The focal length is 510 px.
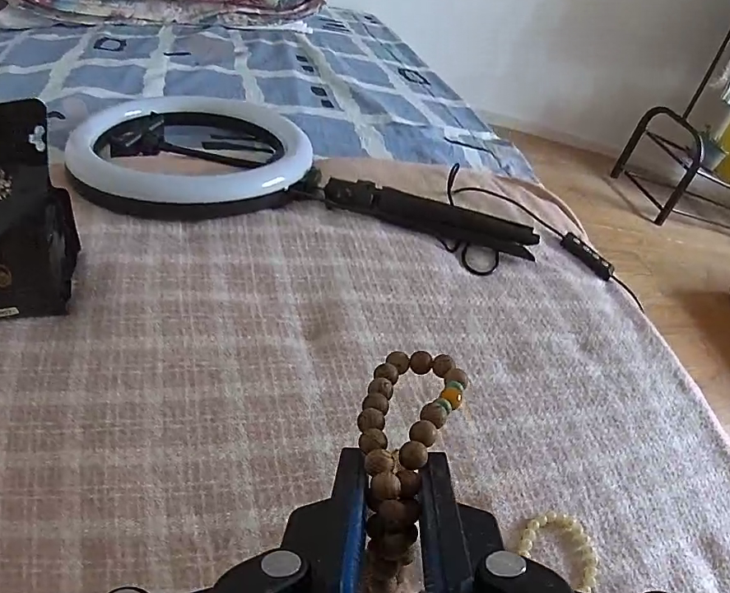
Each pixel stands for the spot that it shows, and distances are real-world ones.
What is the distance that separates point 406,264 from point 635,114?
6.738 ft

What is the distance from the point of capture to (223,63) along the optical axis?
752mm

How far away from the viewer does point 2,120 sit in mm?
208

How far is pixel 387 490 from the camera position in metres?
0.110

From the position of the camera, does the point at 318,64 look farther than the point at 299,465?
Yes

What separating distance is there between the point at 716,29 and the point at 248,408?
248.0 cm

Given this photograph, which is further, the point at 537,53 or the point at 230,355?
the point at 537,53

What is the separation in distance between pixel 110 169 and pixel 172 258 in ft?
0.353

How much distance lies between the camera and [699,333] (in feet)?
3.840

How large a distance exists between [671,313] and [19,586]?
1.436m

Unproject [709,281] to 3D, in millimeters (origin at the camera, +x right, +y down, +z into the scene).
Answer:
(1186, -75, 1460)

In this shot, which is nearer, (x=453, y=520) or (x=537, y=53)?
(x=453, y=520)

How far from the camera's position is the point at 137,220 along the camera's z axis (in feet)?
1.257

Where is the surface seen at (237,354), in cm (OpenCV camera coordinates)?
(-8.1, 3.6, 31.5)

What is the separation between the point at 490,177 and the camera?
0.622 m

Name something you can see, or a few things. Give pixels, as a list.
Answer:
- ring light (191, 156)
- brown wooden bead necklace (401, 419)

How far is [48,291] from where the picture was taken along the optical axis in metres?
0.275

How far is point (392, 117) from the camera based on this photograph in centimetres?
72.3
